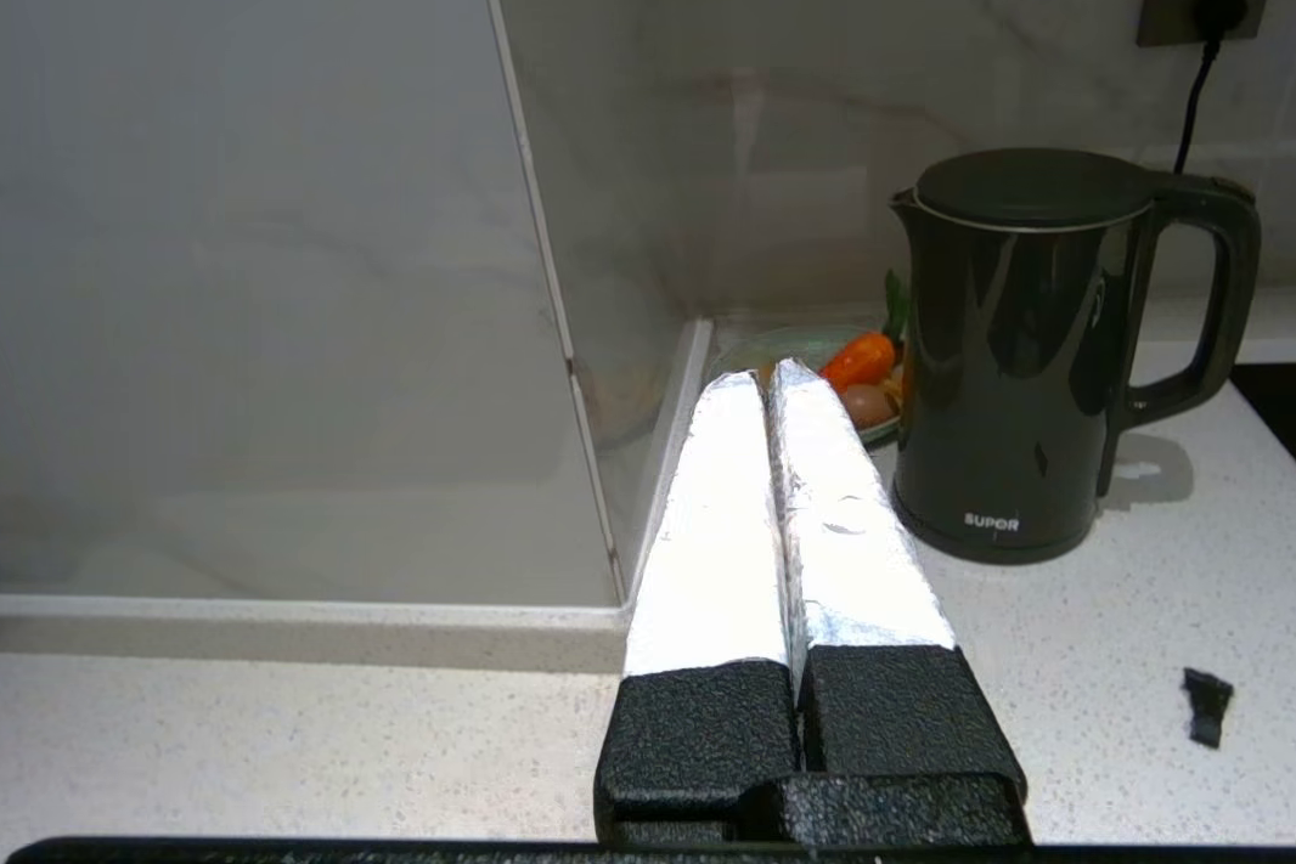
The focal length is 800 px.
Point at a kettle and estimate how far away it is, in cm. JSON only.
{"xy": [1035, 224], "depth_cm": 41.2}
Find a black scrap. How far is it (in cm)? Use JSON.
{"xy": [1207, 689], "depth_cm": 43.8}
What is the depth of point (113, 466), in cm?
45.9
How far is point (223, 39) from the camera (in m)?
0.311
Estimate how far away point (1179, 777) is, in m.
0.400
